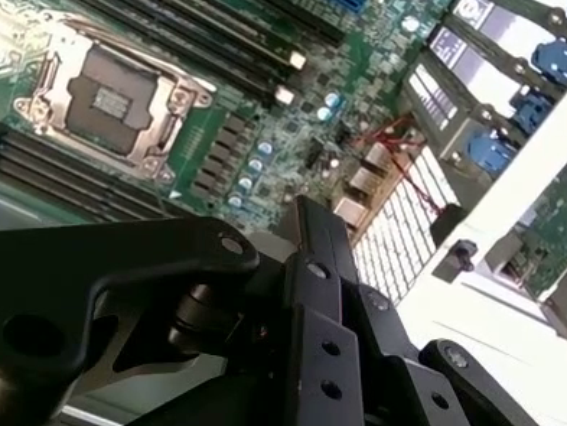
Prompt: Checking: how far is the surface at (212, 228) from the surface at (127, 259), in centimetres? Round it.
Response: 2

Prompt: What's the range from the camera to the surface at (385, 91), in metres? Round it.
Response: 0.34

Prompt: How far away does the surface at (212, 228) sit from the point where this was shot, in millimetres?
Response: 110

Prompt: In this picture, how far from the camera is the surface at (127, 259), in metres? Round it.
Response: 0.09

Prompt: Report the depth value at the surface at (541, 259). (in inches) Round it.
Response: 13

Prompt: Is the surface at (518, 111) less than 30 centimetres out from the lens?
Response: yep

